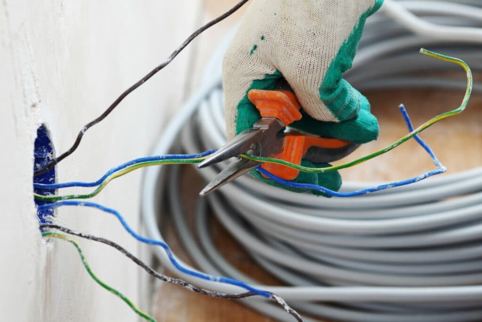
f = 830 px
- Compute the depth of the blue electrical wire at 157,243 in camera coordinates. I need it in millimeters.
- around 572 mm
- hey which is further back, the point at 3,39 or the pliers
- the pliers
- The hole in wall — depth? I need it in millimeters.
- around 515 mm
